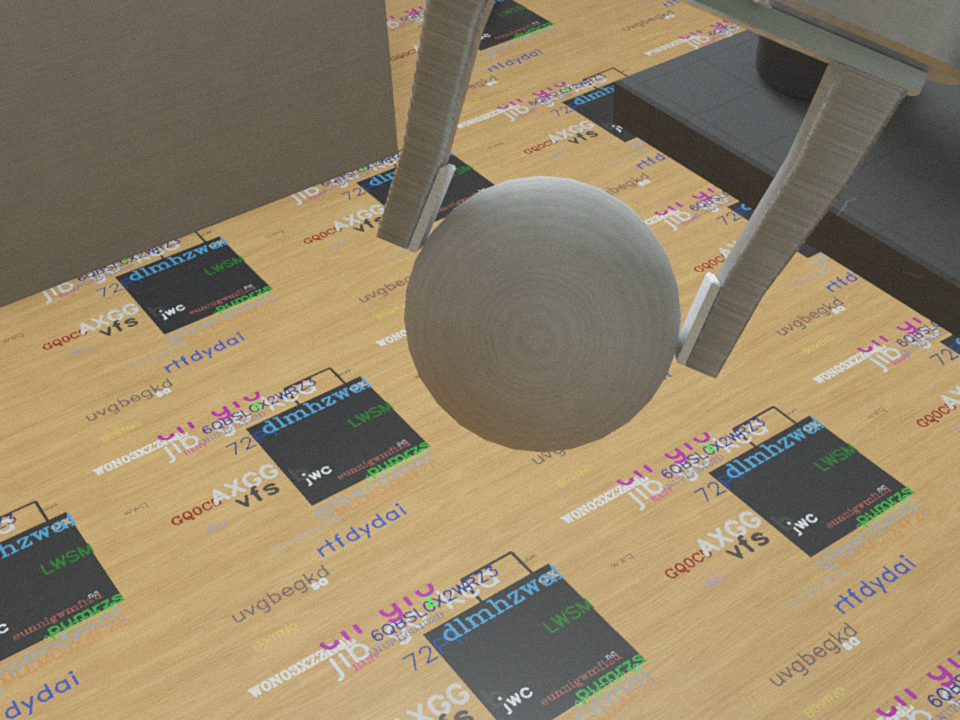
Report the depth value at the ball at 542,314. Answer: ~0.30 m
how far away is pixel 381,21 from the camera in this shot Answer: ~2.01 m
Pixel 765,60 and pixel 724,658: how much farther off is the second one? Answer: ~0.62 m
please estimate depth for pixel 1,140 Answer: ~1.76 m
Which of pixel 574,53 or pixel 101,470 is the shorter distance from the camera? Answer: pixel 101,470
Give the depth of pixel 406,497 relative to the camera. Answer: ~1.58 m
